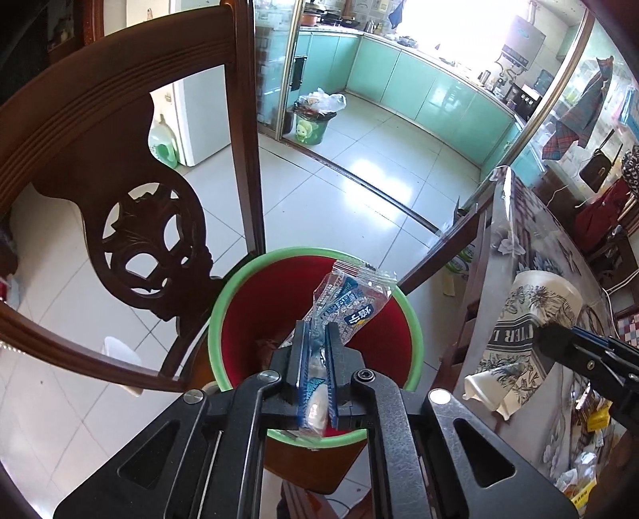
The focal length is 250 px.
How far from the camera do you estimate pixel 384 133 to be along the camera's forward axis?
72.03 inches

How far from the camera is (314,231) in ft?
3.841

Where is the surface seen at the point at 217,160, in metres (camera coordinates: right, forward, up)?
(-0.591, 1.310, 0.617)

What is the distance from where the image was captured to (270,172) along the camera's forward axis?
1326 mm

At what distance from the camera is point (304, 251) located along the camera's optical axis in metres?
0.316

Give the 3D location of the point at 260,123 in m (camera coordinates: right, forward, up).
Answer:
(-0.380, 1.480, 0.966)

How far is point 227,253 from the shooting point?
3.412 feet

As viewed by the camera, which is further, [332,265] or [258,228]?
[258,228]

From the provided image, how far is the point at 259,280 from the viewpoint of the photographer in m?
0.302

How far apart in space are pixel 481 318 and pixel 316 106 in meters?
1.474

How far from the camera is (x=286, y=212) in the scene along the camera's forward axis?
1197 mm

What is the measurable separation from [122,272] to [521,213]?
0.658 meters

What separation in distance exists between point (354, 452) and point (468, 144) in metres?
2.650

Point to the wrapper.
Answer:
(352, 300)

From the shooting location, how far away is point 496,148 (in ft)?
5.713

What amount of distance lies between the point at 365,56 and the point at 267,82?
4.447 feet

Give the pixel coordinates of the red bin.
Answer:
(224, 315)

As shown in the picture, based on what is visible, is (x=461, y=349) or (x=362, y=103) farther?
(x=362, y=103)
